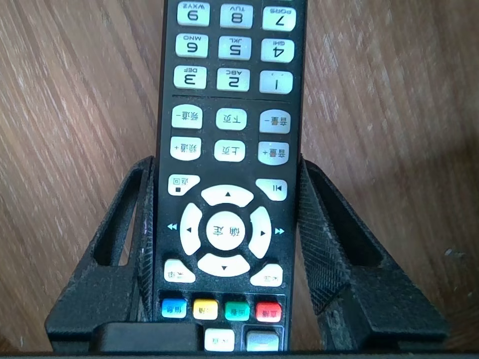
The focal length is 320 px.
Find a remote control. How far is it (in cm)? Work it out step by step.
Location: (228, 125)
Opposite edges: (156, 170), (297, 177)
Size in pixels = sqrt((297 - 156)^2 + (177 - 170)^2) = 141 px
Real size: about 4.8 cm
Distance from the camera = focal length * real size / size in pixels = 320 * 4.8 / 141 = 10.9 cm
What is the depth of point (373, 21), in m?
0.132
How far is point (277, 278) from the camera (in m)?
0.107
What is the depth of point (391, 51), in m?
0.134
